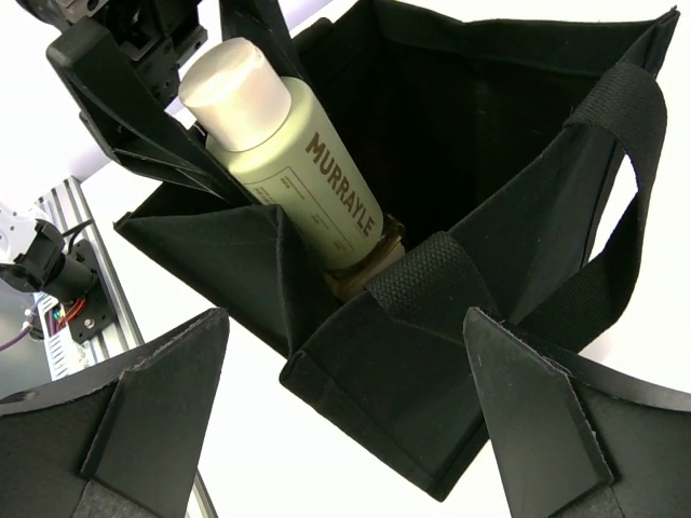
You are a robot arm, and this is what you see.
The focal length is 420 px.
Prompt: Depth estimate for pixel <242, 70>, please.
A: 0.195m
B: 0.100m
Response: A: 0.195m

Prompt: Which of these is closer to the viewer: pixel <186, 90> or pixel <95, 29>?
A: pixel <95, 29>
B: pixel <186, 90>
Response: A: pixel <95, 29>

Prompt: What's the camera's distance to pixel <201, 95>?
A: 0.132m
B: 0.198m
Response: B: 0.198m

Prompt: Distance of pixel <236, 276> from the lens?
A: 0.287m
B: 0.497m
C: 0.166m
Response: A: 0.287m

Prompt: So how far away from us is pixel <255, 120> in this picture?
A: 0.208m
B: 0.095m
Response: A: 0.208m

